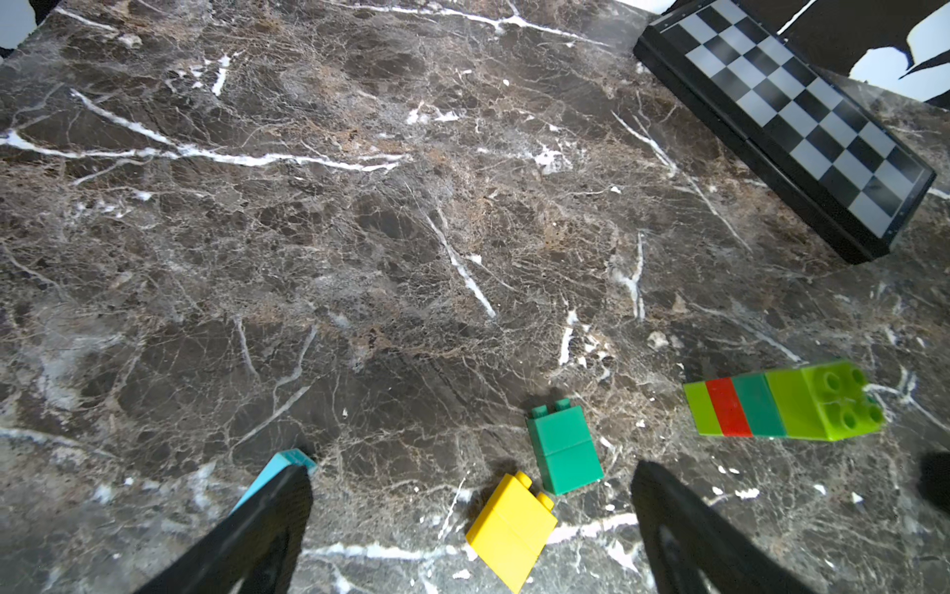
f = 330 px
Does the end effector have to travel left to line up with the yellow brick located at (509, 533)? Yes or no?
no
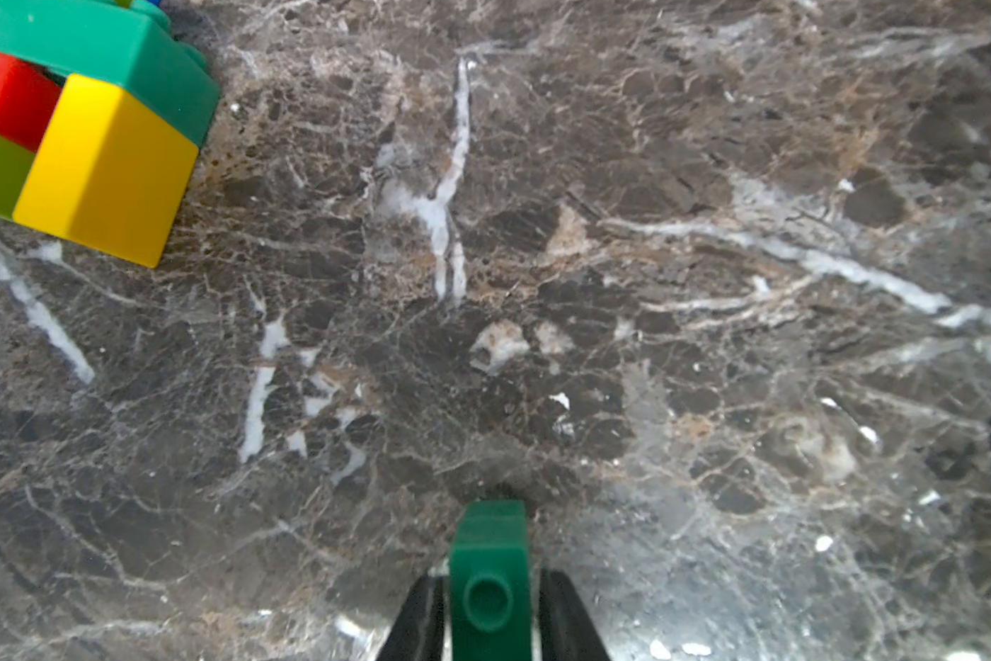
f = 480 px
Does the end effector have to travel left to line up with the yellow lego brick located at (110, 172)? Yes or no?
yes
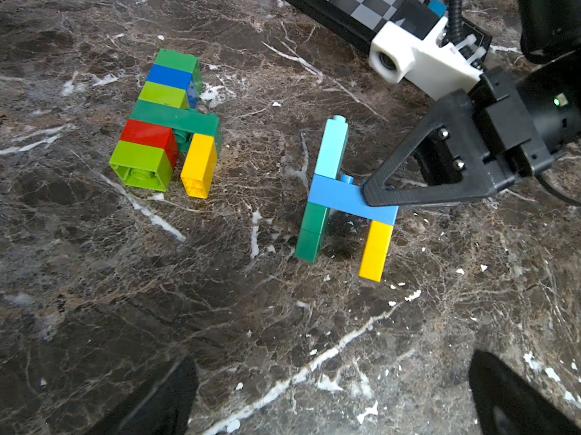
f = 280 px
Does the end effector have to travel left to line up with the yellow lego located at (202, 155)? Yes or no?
yes
